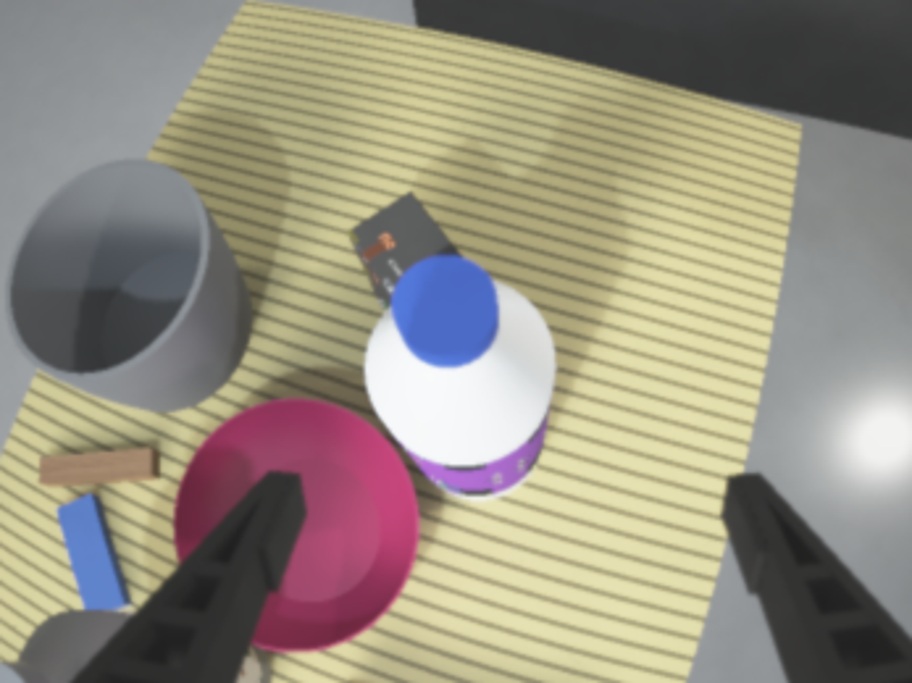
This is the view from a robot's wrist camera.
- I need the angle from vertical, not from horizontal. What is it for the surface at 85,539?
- 90°
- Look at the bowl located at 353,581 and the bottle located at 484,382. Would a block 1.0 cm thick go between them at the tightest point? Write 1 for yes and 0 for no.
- 0
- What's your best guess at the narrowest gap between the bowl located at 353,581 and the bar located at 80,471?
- 3.6 cm
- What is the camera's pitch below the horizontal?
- 70°
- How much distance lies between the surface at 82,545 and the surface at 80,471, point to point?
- 4.1 cm
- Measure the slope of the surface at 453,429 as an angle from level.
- 60°
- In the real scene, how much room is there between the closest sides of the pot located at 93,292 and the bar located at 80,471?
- 2.0 cm
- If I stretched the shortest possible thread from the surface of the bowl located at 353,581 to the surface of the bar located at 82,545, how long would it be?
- 5.5 cm
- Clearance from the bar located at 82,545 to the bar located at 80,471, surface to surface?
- 0.7 cm
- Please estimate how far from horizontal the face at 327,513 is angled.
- 0°
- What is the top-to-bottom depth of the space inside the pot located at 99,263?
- 8.4 cm
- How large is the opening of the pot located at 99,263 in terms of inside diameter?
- 11.0 cm
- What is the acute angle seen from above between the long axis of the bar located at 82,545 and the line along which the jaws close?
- 64°
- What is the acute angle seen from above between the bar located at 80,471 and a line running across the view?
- 7°
